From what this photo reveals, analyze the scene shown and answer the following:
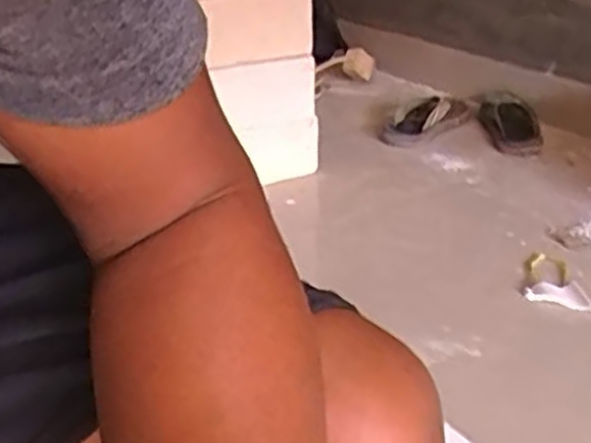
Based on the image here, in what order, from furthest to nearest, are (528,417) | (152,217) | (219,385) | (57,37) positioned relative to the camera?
(528,417), (152,217), (219,385), (57,37)

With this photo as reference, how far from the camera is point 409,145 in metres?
1.550

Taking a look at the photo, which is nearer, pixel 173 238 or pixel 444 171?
pixel 173 238

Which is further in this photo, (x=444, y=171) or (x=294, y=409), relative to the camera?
(x=444, y=171)

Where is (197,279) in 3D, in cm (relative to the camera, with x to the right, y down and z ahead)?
(-3.4, 2.0, 26.8)

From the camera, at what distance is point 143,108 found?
9.71 inches

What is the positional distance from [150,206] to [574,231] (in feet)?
3.323

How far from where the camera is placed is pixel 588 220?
119.0 centimetres

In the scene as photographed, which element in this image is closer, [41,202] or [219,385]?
[219,385]

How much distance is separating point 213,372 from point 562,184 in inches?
48.45

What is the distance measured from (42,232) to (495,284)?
76.3cm

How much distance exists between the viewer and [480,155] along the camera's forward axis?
5.131ft

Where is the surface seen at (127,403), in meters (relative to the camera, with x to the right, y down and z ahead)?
(-0.056, 0.061, 0.255)

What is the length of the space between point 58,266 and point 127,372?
108mm

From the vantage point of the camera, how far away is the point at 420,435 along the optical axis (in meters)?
0.321

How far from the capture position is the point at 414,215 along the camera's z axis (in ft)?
4.220

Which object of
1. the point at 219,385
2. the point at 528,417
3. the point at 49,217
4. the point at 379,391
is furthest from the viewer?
the point at 528,417

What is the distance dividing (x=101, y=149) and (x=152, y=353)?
0.067 m

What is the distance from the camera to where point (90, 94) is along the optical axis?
0.764 ft

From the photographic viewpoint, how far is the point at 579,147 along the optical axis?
1570mm

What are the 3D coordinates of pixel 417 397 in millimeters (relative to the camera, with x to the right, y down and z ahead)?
(54, 77, 325)

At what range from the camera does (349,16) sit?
91.02 inches

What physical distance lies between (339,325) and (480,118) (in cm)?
137.0
